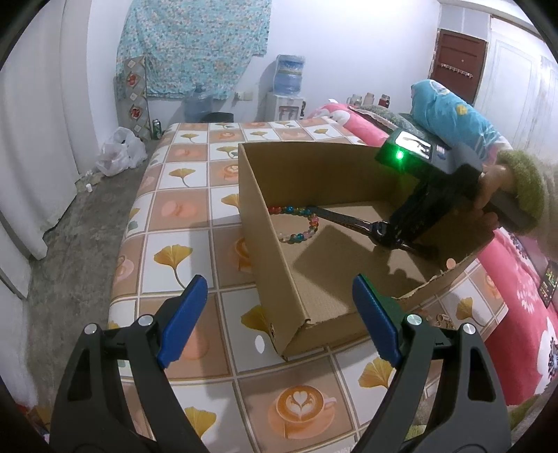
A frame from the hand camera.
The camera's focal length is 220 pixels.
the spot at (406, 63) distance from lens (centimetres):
171.5
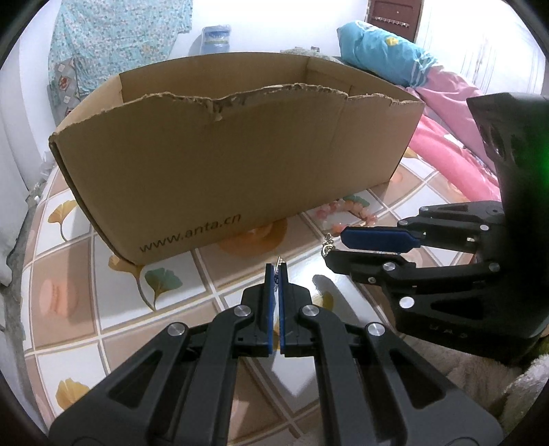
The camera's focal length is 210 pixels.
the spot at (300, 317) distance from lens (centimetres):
7.6
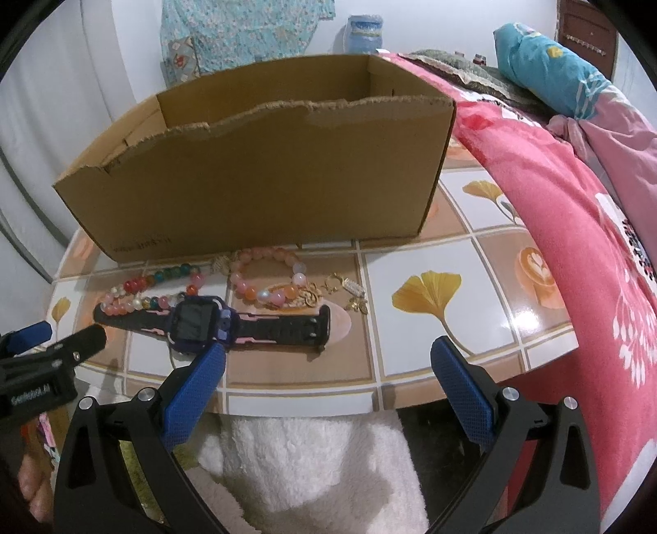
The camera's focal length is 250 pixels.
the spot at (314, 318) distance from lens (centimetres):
15.1
